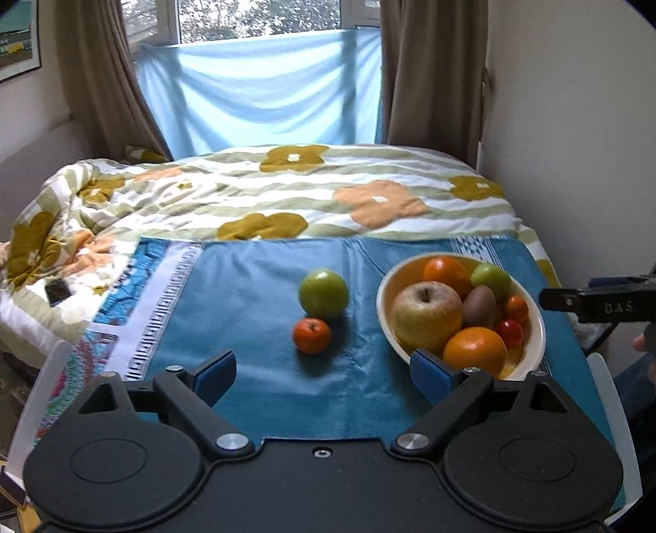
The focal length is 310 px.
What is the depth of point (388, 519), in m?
0.04
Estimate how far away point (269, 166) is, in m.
1.17
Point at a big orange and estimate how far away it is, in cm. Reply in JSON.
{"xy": [472, 347], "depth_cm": 23.8}
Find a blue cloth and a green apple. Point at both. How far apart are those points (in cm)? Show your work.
Blue cloth: at (308, 87), depth ≈ 136.9 cm
Green apple: at (322, 289), depth ≈ 32.9 cm
Gap across the image ≈ 103.8 cm
Depth gap = 136.9 - 32.9 = 104.0 cm
Total distance = √(gap across the image² + depth gap²) = √(103.8² + 104.0²) = 146.9 cm
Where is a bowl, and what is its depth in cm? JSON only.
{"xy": [406, 272], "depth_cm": 36.9}
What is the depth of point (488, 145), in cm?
122.9
